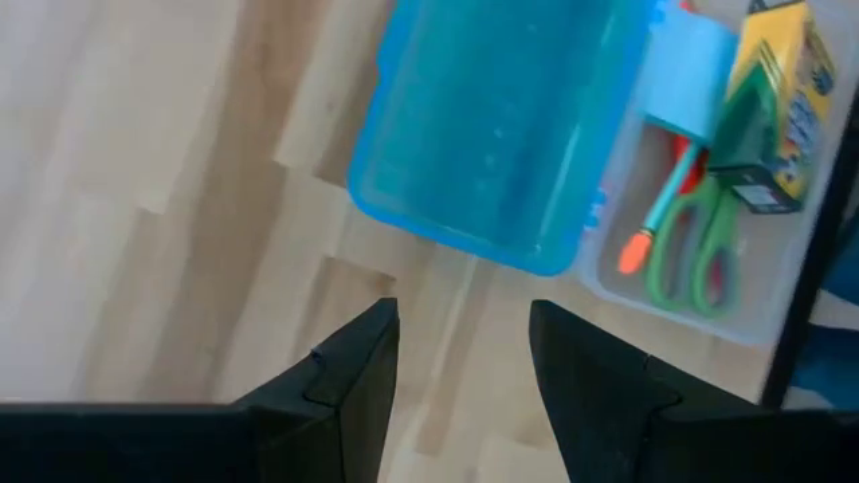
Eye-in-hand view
In screen terms, is the orange-red pen located at 657,213 up or down from the lid located at 497,134?
Down.
Looking at this photo, which direction (right or left) should the gripper shift to avoid the lid located at 497,134?
Left.
As seen in the picture, which way should the gripper move horizontally to make room between itself and the orange-red pen located at 657,213?
Left.
fingertips short of the lid located at 497,134 after moving the gripper 40 centimeters forward? True or false?
False.
